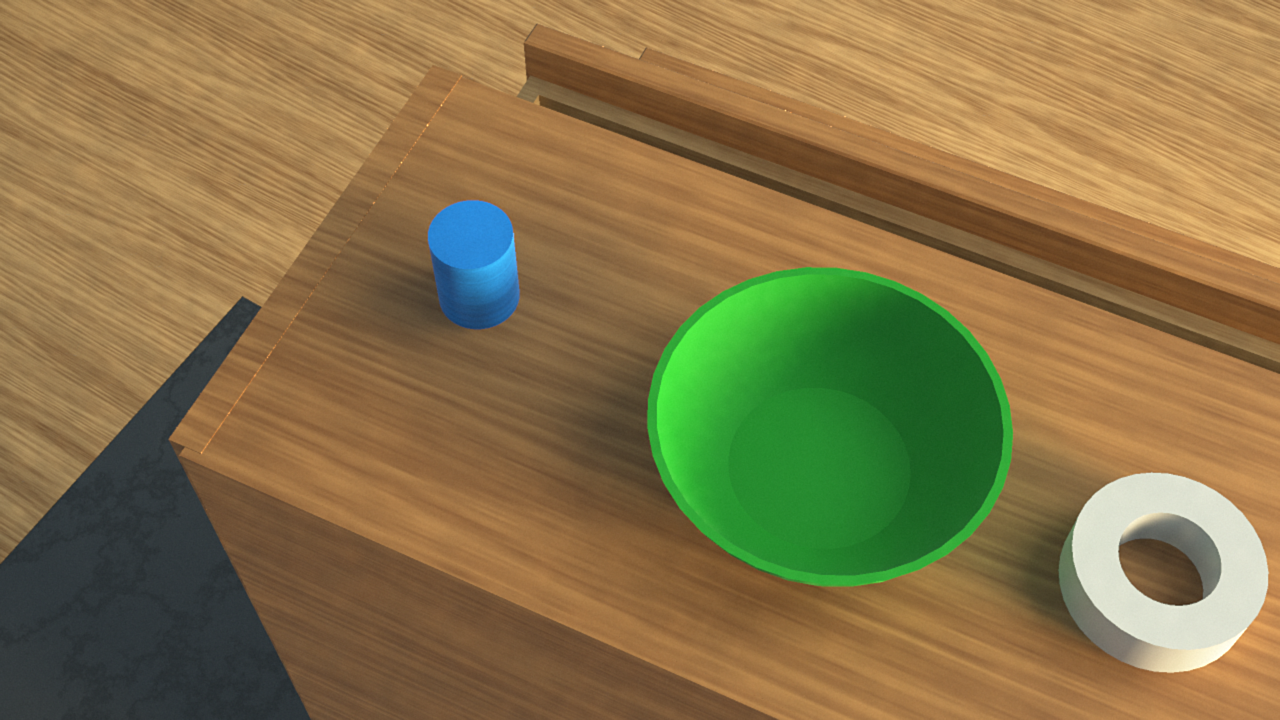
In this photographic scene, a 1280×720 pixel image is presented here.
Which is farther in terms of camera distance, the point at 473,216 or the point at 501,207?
the point at 501,207

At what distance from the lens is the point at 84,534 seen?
121.8 cm

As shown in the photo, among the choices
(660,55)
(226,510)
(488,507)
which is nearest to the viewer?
(488,507)

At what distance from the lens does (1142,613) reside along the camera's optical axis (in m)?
0.494

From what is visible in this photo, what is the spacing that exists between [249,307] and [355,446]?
2.680 feet

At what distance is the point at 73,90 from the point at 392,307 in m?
2.125

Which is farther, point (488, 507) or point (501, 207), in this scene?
point (501, 207)

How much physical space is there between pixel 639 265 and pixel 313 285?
0.118 metres

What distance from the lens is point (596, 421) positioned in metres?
0.551

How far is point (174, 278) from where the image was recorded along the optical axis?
2319 mm

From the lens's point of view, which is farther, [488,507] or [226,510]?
[226,510]

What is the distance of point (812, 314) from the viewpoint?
547mm

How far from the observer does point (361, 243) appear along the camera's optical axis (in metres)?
0.590

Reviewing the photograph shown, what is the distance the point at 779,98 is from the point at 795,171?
0.164 meters

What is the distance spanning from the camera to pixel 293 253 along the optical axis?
92.25 inches

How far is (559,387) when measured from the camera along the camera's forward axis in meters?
0.558

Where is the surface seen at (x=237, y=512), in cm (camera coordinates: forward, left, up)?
(56.6, 14.2, -5.4)

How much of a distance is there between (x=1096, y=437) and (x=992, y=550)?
0.192ft

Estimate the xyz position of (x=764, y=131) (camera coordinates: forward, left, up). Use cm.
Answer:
(64.2, -5.0, 9.1)

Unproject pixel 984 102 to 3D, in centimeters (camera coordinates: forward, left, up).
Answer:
(249.8, -53.5, 40.0)

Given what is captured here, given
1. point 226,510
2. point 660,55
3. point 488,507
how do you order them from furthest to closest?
point 660,55 > point 226,510 > point 488,507

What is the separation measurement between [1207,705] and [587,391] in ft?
0.736

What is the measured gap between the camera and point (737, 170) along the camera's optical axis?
2.152ft
